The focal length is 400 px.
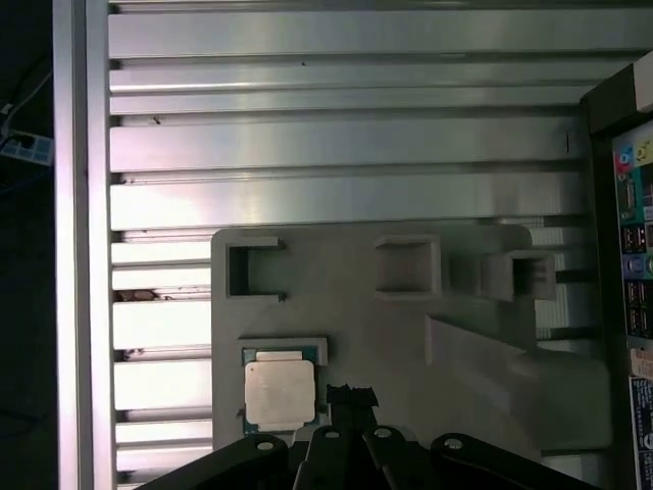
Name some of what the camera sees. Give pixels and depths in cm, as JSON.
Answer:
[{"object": "desk", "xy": [337, 143], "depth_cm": 27.9}, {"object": "cpu", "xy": [278, 392], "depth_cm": 24.9}, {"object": "plate", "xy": [337, 327], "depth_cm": 26.7}]

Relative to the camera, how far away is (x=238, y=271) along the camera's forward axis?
246 mm

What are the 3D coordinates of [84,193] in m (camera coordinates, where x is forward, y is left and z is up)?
(0.272, 0.165, 0.038)

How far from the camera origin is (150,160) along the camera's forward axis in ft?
0.897

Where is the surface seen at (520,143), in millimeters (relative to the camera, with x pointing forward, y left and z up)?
(285, -138, 76)

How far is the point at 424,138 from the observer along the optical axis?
0.282 m

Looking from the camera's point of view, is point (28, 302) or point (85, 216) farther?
point (28, 302)

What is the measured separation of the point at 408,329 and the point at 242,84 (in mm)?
203

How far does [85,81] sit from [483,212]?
0.955ft

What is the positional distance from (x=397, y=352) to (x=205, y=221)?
6.15 inches

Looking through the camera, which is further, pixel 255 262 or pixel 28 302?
pixel 28 302

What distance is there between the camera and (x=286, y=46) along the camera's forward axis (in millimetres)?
281

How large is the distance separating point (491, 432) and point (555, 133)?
0.214 meters

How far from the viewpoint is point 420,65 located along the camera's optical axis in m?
0.285

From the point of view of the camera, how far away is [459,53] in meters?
0.286

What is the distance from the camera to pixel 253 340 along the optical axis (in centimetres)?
25.3

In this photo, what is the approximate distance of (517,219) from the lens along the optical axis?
28.4 cm

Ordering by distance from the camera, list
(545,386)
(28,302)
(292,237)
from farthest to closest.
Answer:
(28,302)
(292,237)
(545,386)
